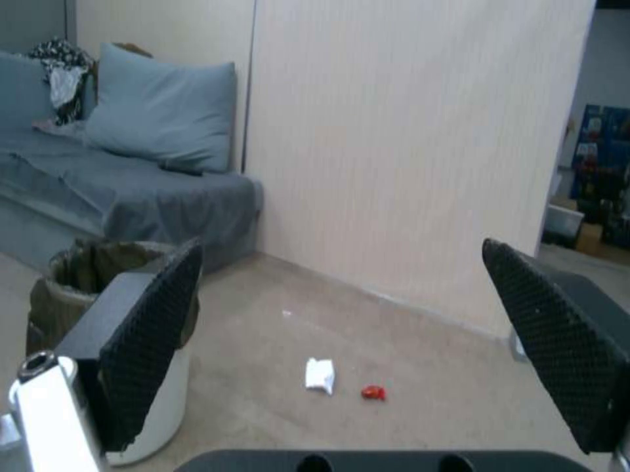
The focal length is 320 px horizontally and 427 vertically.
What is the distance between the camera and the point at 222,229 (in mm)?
1317

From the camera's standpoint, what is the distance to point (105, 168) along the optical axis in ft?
3.70

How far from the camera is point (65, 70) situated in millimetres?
1700

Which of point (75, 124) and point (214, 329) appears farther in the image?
point (75, 124)

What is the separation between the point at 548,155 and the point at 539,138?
0.190ft

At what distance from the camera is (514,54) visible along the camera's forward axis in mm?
1197

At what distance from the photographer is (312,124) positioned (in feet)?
4.91

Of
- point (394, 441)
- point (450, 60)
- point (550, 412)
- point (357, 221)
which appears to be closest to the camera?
point (394, 441)

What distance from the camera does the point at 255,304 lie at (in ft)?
3.97

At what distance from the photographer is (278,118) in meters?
1.55

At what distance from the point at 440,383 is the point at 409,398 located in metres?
0.15

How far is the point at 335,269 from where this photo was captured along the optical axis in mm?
1564

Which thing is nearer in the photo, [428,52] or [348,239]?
[428,52]

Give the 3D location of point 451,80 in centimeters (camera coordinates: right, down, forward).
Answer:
(54.5, -47.2, 127.9)

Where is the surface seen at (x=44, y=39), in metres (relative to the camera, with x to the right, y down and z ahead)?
(-1.489, -0.819, 1.761)

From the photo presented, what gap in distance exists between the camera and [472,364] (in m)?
1.14

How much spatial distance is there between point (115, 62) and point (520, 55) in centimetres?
172.5

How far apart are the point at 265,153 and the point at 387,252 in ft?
2.27

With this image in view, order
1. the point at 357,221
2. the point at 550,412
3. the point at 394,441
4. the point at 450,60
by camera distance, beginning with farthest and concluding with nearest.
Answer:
the point at 357,221, the point at 450,60, the point at 550,412, the point at 394,441

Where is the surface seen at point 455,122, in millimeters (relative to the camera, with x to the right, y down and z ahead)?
(565, -351, 1297)

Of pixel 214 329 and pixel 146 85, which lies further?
pixel 146 85

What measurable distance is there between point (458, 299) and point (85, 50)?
2285mm

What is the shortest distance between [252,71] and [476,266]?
3.999ft
